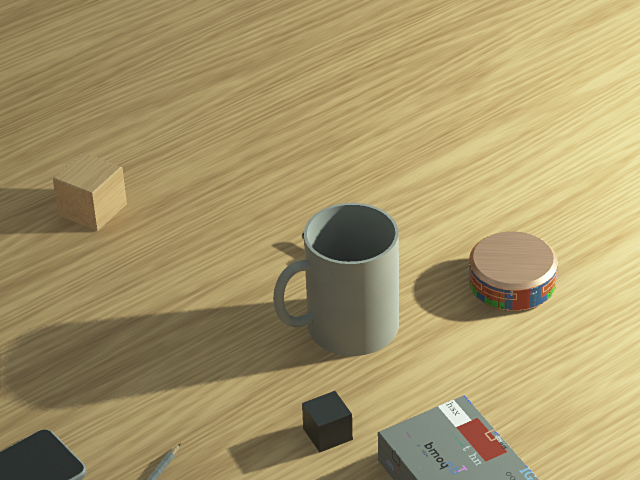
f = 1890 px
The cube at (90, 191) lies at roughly 1.88 m from the camera.
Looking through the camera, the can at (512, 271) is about 1.80 m away.
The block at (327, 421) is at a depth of 1.66 m.
